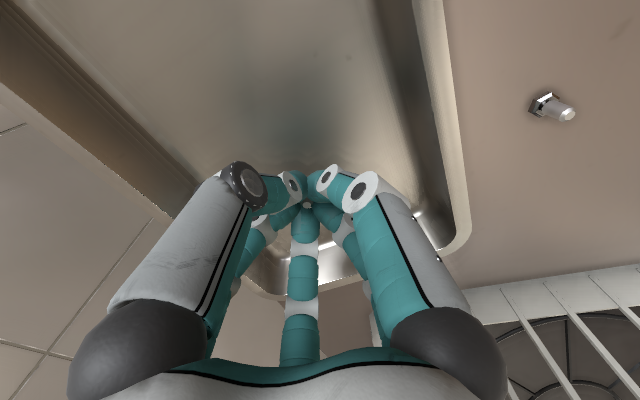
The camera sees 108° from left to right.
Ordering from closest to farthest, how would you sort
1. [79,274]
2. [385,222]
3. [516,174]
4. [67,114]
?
[385,222] < [67,114] < [516,174] < [79,274]

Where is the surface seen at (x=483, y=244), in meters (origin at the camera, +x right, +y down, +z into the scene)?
(0.160, 0.044, 0.229)

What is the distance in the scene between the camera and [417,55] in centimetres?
9.5

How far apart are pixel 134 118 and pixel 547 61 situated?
23.9cm

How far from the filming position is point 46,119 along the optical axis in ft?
0.345

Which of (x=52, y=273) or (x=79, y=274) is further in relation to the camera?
(x=79, y=274)

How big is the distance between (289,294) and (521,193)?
198 millimetres

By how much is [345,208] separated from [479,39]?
12.2cm

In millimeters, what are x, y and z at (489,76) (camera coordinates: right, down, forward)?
(97, -71, 134)

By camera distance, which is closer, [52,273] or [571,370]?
[52,273]

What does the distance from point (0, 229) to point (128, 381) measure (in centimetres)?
39.9

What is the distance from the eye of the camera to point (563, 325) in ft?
0.953

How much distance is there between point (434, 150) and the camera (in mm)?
126

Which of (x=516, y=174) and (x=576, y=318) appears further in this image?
(x=576, y=318)

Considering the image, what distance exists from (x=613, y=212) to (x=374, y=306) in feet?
0.838

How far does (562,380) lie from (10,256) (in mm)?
563

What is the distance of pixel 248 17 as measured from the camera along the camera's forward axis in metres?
0.114

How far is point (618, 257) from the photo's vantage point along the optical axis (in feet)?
0.808

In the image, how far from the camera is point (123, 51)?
0.398 feet

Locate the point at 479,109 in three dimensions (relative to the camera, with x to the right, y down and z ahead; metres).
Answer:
(0.099, -0.056, 0.146)

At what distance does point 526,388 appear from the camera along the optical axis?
315 mm

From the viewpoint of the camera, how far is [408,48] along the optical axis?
0.100 meters

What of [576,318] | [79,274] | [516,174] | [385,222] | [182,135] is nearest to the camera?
[385,222]
